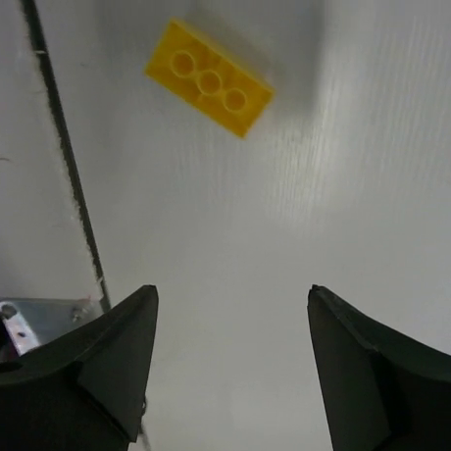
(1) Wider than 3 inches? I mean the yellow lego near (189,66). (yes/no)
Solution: no
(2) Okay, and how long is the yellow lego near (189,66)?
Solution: 2.4 inches
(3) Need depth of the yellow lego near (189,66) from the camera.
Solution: 7.7 inches
